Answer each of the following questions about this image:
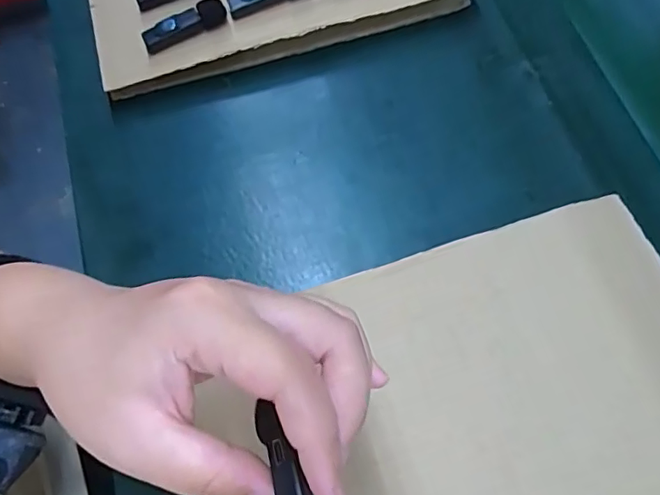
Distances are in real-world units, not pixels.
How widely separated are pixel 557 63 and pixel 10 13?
1.454m

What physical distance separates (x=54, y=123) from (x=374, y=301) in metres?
1.209

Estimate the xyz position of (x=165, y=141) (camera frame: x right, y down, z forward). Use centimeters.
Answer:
(-12.6, -8.1, 41.6)

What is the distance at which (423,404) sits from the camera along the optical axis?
307 millimetres

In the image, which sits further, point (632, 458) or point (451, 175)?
point (451, 175)

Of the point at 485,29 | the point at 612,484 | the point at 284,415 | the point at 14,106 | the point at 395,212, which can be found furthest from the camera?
the point at 14,106

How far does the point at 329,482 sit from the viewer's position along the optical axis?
169 mm

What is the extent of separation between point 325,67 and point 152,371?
0.322 m

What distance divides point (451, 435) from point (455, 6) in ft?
1.085

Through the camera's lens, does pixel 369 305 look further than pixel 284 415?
Yes

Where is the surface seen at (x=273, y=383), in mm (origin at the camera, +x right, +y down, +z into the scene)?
(-17, 42, 168)

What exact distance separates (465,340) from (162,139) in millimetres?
268

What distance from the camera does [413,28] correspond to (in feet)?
1.438

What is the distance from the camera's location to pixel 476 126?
0.405 meters

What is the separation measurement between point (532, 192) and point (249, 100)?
0.742ft

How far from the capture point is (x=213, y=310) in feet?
0.576

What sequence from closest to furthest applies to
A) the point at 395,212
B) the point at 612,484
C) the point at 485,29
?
the point at 612,484
the point at 395,212
the point at 485,29

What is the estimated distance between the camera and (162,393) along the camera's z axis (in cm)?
18.2

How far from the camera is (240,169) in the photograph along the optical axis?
403 mm

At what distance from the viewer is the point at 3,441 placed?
246 millimetres

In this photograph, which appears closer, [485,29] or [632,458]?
[632,458]

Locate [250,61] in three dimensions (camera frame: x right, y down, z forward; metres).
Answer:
(-0.063, -0.147, 0.430)

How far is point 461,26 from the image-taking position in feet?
1.433
